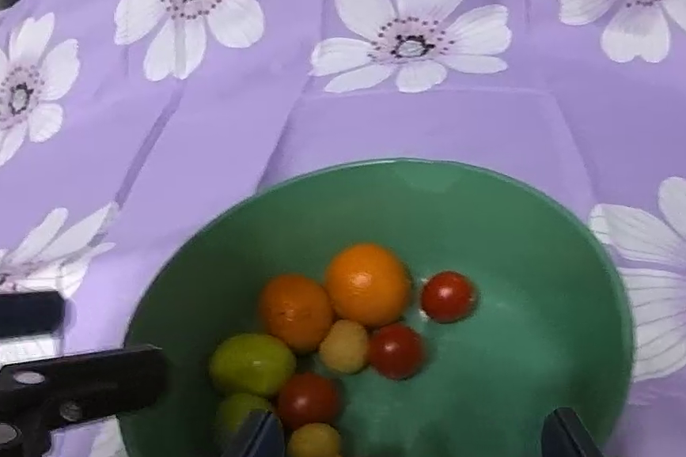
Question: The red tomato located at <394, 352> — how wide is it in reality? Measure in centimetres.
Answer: Something like 2.7 cm.

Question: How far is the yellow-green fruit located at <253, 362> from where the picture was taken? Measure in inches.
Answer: The depth is 8.7 in.

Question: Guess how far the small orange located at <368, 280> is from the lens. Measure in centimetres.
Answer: I'd estimate 24.5 cm.

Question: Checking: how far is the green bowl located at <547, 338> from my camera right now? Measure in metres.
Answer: I'd estimate 0.232 m.

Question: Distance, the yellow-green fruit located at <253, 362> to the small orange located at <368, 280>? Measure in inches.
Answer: That's roughly 2.8 in.

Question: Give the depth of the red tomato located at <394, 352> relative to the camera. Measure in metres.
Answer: That's 0.231 m.

